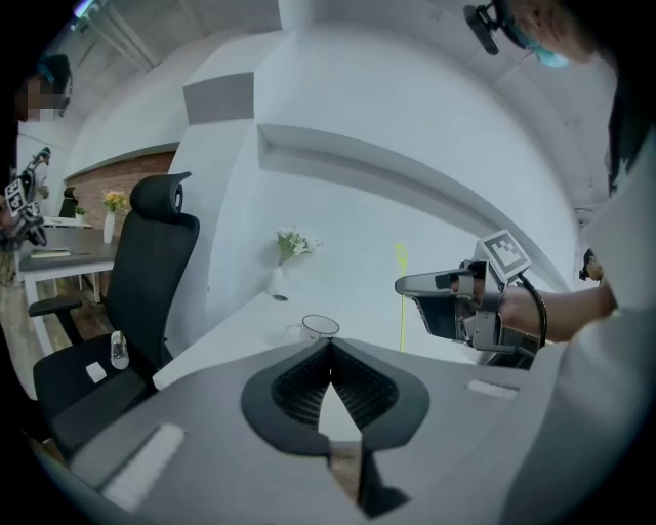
### In three-dimensional space, how far apart are the spot at (277, 192) and the point at (320, 326)? (in cm)
63.4 centimeters

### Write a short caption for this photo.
Gripper view of a white office workspace

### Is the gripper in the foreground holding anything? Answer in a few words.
No, nothing is in it

### Depth check: which is nearer the camera, the spot at (244, 333) or the spot at (277, 192)?
The spot at (244, 333)

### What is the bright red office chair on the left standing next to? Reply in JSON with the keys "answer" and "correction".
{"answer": "a white wall", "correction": "The office chair is black, not bright red."}

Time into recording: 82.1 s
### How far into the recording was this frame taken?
82.1 s

